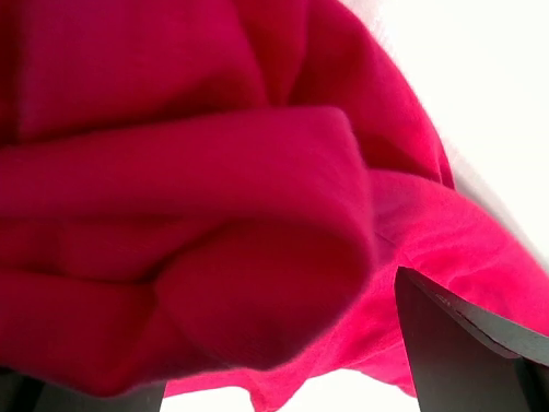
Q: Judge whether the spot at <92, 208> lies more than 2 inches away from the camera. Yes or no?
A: Yes.
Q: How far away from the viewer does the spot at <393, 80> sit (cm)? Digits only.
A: 13.5
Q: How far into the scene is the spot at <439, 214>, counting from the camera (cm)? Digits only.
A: 17.1
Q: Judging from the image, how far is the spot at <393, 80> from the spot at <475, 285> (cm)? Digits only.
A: 13.8
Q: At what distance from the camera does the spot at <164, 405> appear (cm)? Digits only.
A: 22.3
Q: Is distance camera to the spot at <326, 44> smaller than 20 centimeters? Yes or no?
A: Yes.
